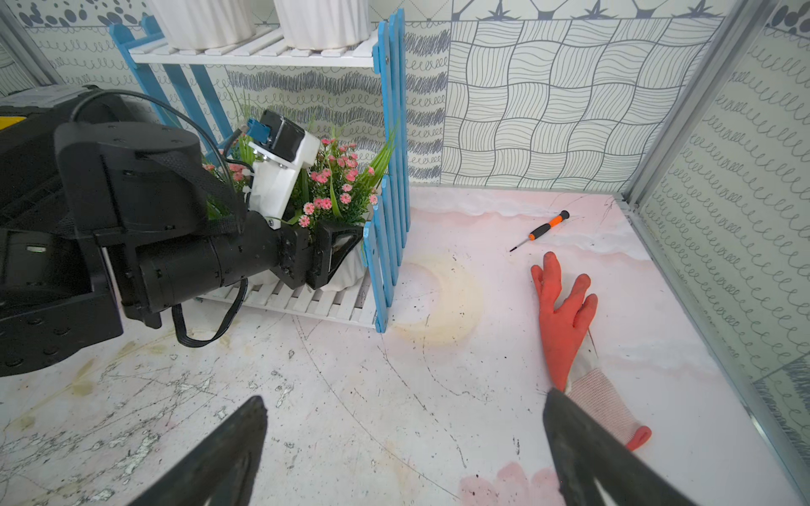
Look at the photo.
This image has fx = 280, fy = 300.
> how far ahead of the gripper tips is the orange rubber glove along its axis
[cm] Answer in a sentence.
In the gripper's forward direction, the gap from the tips to the orange rubber glove measures 22.0cm.
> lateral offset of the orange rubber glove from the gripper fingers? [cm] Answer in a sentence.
The left-right offset of the orange rubber glove with respect to the end effector is 20.2cm to the right.
